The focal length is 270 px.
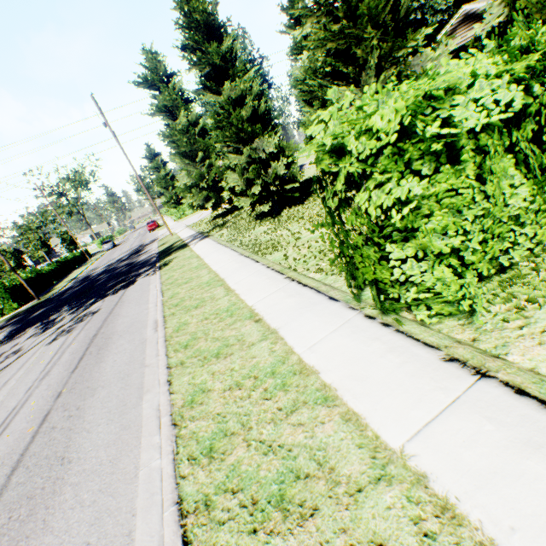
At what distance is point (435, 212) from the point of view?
9.29 ft

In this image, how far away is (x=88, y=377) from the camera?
6281 millimetres

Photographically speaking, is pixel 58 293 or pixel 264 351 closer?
pixel 264 351

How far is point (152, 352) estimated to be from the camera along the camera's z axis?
20.1 ft

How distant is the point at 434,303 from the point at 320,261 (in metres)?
3.59

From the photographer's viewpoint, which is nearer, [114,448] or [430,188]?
[430,188]

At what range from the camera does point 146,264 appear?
17.6 m

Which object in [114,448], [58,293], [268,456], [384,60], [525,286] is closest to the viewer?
[268,456]

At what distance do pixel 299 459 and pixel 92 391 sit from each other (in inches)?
199

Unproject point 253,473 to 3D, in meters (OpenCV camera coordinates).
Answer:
(-0.19, 1.95, 2.66)

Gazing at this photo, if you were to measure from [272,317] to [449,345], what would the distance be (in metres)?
2.87

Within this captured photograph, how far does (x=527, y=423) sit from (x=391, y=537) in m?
1.37

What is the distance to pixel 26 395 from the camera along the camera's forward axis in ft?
22.2

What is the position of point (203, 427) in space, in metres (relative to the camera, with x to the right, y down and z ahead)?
(-0.87, 1.94, 3.43)

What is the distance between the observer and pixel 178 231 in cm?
2661

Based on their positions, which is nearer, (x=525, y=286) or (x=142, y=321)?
(x=525, y=286)

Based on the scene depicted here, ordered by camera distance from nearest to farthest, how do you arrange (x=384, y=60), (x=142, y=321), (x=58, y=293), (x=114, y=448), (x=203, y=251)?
1. (x=114, y=448)
2. (x=142, y=321)
3. (x=384, y=60)
4. (x=203, y=251)
5. (x=58, y=293)

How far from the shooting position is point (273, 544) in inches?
83.0

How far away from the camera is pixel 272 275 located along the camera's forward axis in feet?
22.8

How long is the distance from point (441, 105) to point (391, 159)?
0.65 m

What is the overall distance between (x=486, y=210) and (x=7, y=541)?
692 cm

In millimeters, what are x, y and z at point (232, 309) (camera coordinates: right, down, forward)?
(-912, 816, 6145)

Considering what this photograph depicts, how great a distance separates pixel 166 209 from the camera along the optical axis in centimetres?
4616
